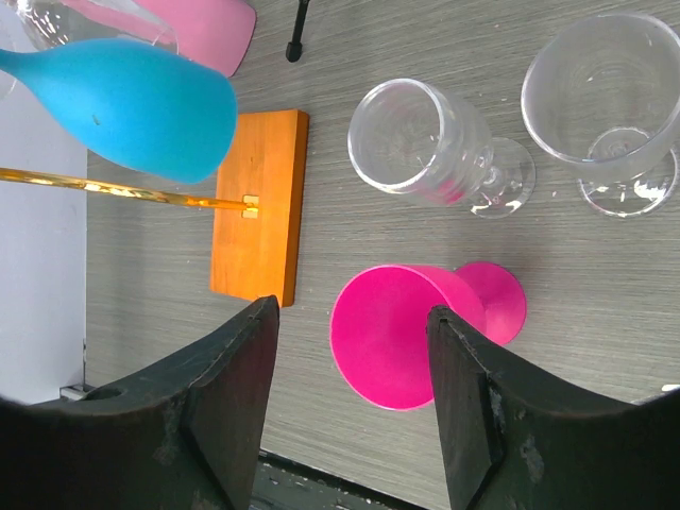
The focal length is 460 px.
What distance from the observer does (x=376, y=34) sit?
45.4cm

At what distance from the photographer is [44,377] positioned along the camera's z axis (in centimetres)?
80.2

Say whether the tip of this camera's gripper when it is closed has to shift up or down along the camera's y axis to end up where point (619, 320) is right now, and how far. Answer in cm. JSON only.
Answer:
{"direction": "down", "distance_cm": 3.2}

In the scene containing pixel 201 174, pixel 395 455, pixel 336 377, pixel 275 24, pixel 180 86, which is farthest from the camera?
pixel 275 24

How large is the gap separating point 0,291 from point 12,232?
0.10 meters

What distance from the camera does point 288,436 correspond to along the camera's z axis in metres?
0.52

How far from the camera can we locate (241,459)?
104 millimetres

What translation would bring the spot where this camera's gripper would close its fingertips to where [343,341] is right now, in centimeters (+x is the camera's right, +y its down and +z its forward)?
(-0.1, 3.6, 13.6)

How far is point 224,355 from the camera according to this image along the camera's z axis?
0.310 feet

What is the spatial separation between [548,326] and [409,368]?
0.452ft

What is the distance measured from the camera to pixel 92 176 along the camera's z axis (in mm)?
772

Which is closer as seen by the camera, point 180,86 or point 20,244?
point 180,86

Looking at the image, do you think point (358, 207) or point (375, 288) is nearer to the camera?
point (375, 288)

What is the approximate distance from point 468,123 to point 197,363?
20.2 cm

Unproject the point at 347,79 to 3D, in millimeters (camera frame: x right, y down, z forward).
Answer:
(9, -182, 475)

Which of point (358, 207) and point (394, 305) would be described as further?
point (358, 207)

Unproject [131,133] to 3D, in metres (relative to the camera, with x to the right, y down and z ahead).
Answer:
(-0.125, -0.073, 0.280)

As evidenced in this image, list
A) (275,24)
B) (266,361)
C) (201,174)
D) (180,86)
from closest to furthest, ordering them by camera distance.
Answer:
(266,361), (180,86), (201,174), (275,24)

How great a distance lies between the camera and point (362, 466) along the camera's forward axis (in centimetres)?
46.6

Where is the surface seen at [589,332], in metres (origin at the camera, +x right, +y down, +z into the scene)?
(0.192, 0.060, 0.345)

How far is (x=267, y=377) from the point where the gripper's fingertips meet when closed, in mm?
35

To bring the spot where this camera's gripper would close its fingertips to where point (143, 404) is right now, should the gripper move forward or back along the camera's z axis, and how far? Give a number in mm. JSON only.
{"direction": "back", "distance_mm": 87}

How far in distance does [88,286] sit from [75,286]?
0.08 metres

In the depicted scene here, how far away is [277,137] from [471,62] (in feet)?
0.71

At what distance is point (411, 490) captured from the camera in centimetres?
43.4

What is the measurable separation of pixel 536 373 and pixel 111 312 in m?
0.77

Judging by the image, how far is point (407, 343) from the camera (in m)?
0.32
